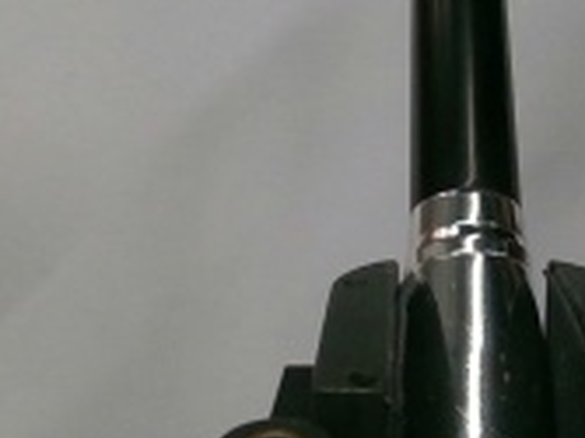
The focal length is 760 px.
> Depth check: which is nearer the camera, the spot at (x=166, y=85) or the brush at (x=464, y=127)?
That would be the brush at (x=464, y=127).
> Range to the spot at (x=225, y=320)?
Its depth is about 20.6 cm.
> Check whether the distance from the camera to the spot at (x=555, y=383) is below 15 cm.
Yes.
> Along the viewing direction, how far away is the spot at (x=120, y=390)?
It's roughly 19.8 cm from the lens.
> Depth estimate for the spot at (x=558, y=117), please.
Around 23.5 cm.
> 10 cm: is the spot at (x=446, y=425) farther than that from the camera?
No.
